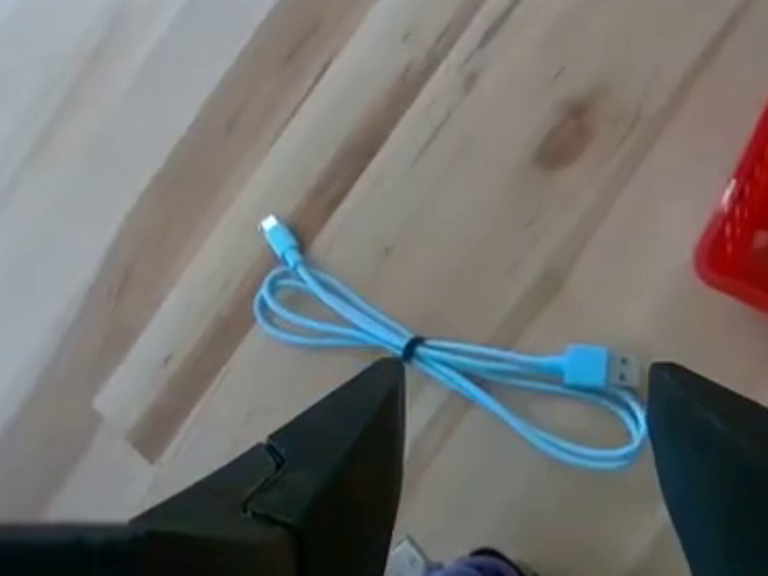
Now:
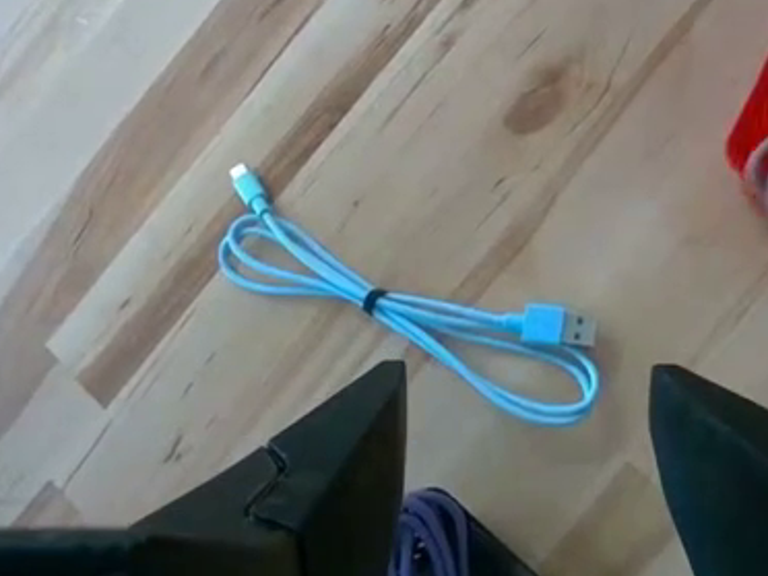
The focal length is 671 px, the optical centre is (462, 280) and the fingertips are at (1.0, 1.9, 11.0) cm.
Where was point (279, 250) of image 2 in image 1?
[315, 302]
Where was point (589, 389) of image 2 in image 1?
[637, 431]
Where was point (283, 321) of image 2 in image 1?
[323, 373]
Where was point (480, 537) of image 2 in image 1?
out of view
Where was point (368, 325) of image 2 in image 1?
[408, 373]
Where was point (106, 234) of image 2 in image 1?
[143, 293]
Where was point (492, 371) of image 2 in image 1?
[537, 416]
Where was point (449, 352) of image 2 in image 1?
[491, 397]
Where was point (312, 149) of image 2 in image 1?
[342, 196]
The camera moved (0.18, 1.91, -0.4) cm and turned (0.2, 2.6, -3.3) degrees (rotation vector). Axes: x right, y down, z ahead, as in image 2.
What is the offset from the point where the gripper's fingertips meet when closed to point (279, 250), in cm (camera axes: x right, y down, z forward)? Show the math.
Same point in image 1: (315, 302)
Lens distortion: small
With the camera's turn undone = (315, 302) rotated by (-0.2, -2.6, 3.3) degrees = (282, 295)
Shift in y = 295 − 250 = 45 px
Pixels from centre = 295 − 280 = 15 px
Depth = (focal length × move down − pixels from centre × move ahead) / shift = (671 × 1.91 − 15 × (-0.4)) / 45 = (1281.61 − (-6)) / 45 = 1287.61 / 45 = 28.6 cm
Right of the camera = (x − centre x) × depth / focal length = (279 − 462) × 28.6 / 671 = -7.8 cm
Down from the camera = (y − centre y) × depth / focal length = (250 − 280) × 28.6 / 671 = -1.3 cm
Offset = (right, down, depth) − fingertips = (-7.8, -1.3, 28.6) − (1.0, 1.9, 11.0) = (-8.8, -3.2, 17.6) cm
Would closing now pinch that exact spot? no
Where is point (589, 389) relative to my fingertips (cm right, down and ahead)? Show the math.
Same point in image 1: (637, 431)
Lens distortion: small
With the camera's turn undone = (637, 431) rotated by (-0.2, -2.6, 3.3) degrees = (596, 441)
Shift in y = 441 − 389 = 52 px
Pixels from centre = 441 − 280 = 161 px
Depth = (focal length × move down − pixels from centre × move ahead) / shift = (671 × 1.91 − 161 × (-0.4)) / 52 = (1281.61 − (-64.4)) / 52 = 1346.01 / 52 = 25.9 cm
Right of the camera = (x − centre x) × depth / focal length = (589 − 462) × 25.9 / 671 = 4.9 cm
Down from the camera = (y − centre y) × depth / focal length = (389 − 280) × 25.9 / 671 = 4.2 cm
Offset = (right, down, depth) − fingertips = (4.9, 4.2, 25.9) − (1.0, 1.9, 11.0) = (3.9, 2.3, 14.9) cm
Would closing now pinch that exact spot? no
